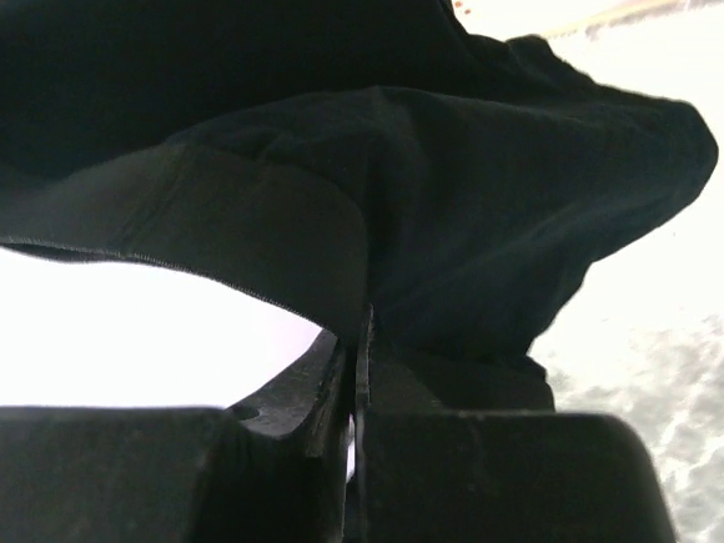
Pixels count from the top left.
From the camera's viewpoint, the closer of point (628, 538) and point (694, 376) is point (628, 538).
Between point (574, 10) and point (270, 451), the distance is 15.8 inches.
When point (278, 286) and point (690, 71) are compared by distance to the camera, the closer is point (278, 286).
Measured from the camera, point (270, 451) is 1.8 inches away.
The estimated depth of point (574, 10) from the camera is 13.6 inches.
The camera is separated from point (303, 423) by 2.6 inches.
